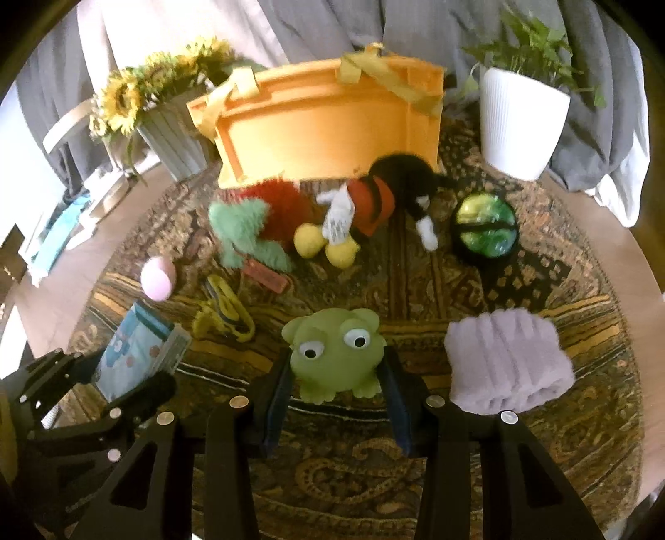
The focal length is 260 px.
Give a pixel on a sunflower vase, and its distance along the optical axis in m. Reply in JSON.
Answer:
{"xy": [166, 125], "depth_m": 0.292}

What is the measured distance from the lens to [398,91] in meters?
0.184

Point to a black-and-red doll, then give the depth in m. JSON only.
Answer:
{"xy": [374, 200], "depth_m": 0.172}

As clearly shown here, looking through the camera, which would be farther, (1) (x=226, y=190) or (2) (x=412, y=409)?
(1) (x=226, y=190)

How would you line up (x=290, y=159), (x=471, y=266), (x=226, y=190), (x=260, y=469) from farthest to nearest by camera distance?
(x=226, y=190), (x=290, y=159), (x=471, y=266), (x=260, y=469)

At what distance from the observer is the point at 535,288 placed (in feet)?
0.584

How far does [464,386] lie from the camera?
0.385 ft

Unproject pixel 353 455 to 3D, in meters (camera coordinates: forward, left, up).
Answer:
(0.129, -0.010, -0.101)

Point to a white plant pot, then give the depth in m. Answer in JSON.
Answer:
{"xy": [519, 121], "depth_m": 0.215}

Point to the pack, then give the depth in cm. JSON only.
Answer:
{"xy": [136, 353], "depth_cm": 11.4}

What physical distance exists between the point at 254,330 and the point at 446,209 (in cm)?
22.1

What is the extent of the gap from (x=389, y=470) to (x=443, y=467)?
3.91 inches

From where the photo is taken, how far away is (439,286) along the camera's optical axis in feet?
0.634

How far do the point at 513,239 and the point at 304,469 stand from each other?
0.708ft

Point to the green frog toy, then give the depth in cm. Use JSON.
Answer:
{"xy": [336, 353], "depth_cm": 10.2}

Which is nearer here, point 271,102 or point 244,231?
point 244,231

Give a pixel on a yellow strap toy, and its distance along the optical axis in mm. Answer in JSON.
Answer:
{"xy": [224, 316], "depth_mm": 164}

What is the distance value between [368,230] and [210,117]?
0.231m

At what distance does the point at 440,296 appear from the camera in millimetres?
188

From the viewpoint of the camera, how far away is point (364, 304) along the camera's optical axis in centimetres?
19.2

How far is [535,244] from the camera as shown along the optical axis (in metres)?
0.206

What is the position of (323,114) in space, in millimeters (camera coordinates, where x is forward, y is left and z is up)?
(230, 14, 184)

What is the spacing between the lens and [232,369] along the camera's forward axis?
0.170 m
